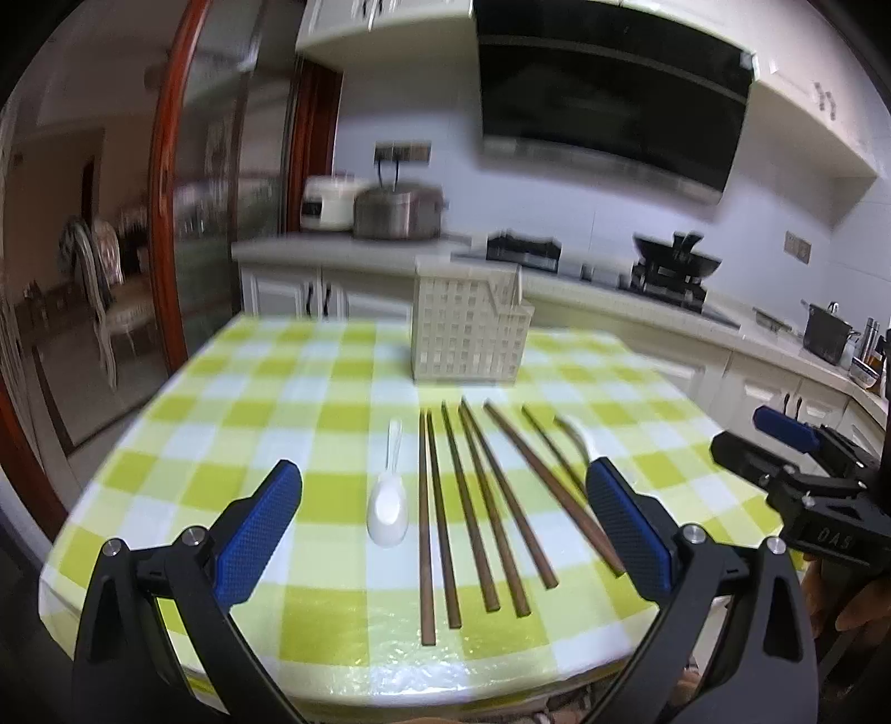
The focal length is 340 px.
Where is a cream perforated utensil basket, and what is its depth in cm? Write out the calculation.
Position in the image: (471, 318)
Edges: (412, 320), (529, 324)
Apparent span = √((529 - 412)² + (324 - 320)²) = 117 px
True span ≈ 14.6 cm
Depth = focal length · true span / apparent span = 340 · 14.6 / 117 = 42.4 cm
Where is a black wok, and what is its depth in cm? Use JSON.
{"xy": [679, 257], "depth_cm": 73.4}
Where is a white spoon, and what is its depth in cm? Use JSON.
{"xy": [388, 509], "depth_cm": 24.2}
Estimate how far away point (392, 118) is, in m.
1.19
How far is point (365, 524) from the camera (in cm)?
24.2
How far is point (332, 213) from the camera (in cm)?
110.9
